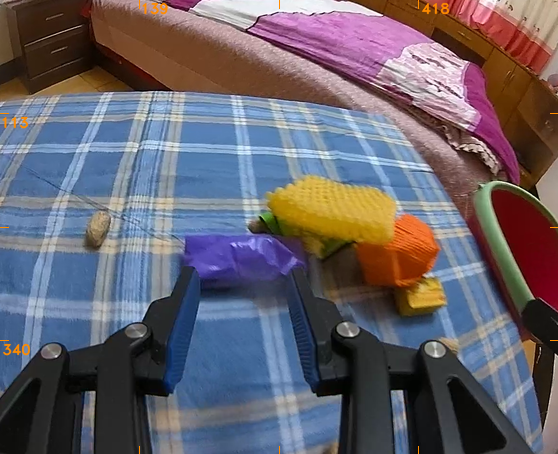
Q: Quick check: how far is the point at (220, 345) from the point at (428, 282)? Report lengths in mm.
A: ~164 mm
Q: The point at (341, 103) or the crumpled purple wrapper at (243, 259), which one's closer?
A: The crumpled purple wrapper at (243, 259)
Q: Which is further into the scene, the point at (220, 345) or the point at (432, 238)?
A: The point at (432, 238)
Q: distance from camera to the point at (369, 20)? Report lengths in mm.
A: ~1262 mm
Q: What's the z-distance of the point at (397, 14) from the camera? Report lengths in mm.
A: ~2135 mm
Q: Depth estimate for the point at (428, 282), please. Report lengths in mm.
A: ~213 mm
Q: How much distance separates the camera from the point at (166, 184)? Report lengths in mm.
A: ~219 mm
